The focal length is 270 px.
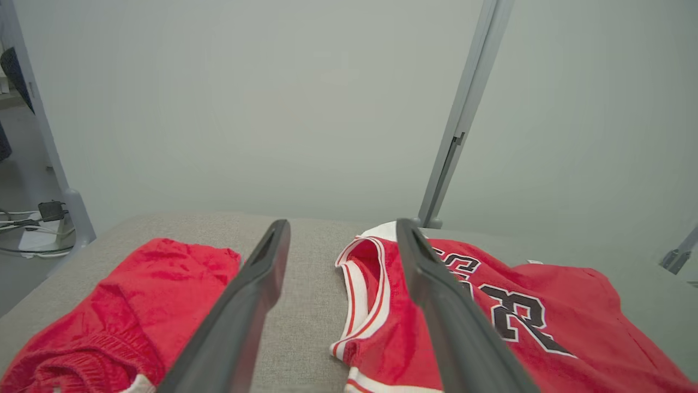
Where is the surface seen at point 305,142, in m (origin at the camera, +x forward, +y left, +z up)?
(0.673, 0.106, 0.163)

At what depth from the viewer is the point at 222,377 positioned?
0.06 m

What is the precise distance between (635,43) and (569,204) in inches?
17.53

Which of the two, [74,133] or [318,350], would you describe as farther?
[74,133]

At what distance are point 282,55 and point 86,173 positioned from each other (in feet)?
1.93

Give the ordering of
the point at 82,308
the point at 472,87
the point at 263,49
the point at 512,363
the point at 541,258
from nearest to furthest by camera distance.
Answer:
the point at 512,363
the point at 82,308
the point at 541,258
the point at 263,49
the point at 472,87

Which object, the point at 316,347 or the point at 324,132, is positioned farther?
the point at 324,132

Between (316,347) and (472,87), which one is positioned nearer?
(316,347)

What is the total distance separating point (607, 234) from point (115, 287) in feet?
4.13

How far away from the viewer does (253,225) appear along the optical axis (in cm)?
43.9

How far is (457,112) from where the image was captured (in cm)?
66.9

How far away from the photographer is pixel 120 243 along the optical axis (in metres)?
0.37

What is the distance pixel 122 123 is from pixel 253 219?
45.5 centimetres

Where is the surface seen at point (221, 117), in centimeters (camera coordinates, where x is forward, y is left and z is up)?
(62.8, 29.9, 21.2)

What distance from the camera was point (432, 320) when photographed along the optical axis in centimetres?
7.0

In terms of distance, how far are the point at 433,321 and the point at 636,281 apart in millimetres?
612

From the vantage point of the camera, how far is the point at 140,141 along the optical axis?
63.6cm

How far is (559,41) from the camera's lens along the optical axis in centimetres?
60.0

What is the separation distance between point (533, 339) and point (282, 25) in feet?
2.21

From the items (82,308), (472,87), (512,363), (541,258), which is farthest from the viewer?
(472,87)

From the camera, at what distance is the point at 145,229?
16.01 inches

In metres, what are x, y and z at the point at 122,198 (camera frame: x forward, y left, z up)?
(0.706, 0.606, 0.023)

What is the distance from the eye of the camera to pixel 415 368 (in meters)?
0.23
